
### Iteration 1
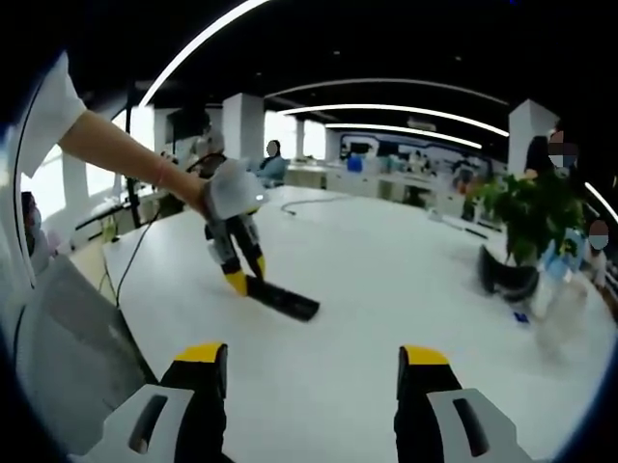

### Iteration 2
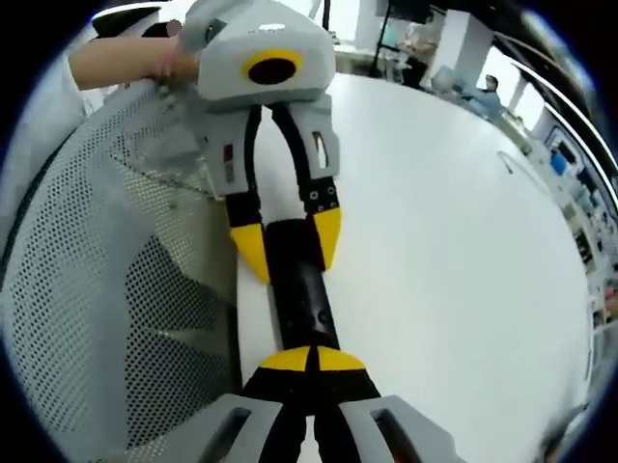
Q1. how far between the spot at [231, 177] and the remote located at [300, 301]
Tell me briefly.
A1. Close to 0.090 m.

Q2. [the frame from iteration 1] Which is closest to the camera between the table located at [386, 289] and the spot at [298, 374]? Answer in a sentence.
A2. The spot at [298, 374] is nearer.

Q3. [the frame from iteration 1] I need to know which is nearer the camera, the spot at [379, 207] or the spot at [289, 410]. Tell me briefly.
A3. the spot at [289, 410]

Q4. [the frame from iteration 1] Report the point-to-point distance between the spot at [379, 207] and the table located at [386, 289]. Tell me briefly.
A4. Roughly 0.636 m in a straight line.

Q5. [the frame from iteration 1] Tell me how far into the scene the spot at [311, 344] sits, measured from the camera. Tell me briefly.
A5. Depth: 0.239 m.

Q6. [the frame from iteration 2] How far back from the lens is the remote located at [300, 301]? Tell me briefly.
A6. 0.129 m.

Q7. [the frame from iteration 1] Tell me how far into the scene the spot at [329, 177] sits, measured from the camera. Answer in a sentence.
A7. Its depth is about 2.696 m.

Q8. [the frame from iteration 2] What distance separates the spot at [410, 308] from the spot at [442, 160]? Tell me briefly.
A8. Close to 0.263 m.

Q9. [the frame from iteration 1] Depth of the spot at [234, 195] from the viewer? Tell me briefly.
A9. Depth: 0.236 m.

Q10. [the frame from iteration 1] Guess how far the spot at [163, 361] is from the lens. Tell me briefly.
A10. Looks like 0.181 m.

